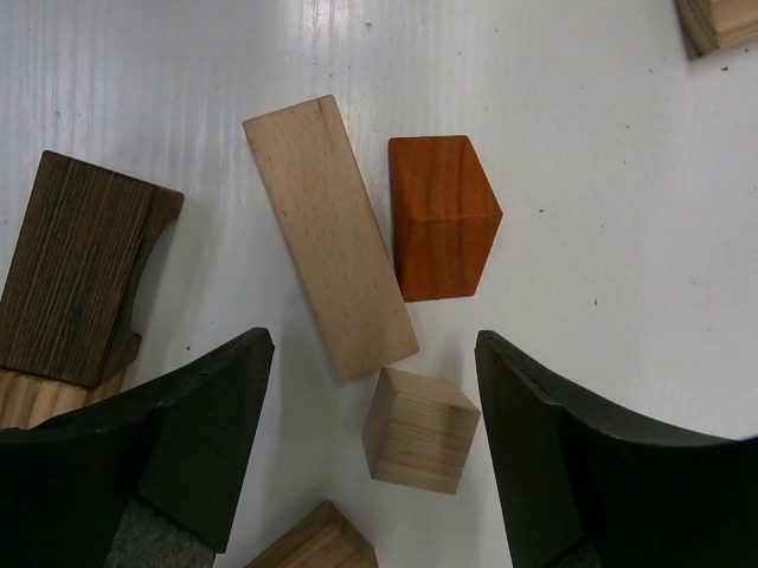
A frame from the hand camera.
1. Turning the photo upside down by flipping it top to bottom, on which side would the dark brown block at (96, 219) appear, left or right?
left
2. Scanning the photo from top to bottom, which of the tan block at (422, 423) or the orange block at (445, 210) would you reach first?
the orange block
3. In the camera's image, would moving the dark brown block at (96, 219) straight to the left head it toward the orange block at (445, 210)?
no
